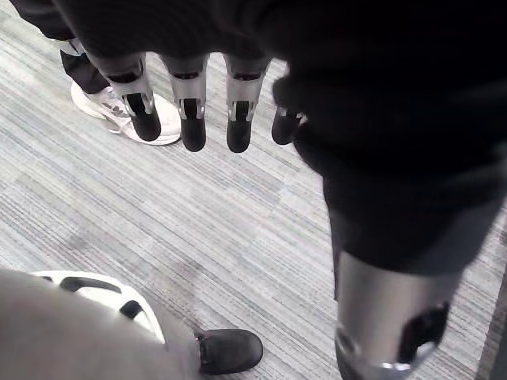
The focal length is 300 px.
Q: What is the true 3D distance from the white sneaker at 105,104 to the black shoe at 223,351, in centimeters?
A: 58.8 centimeters
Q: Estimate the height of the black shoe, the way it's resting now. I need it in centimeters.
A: 4.2 centimeters
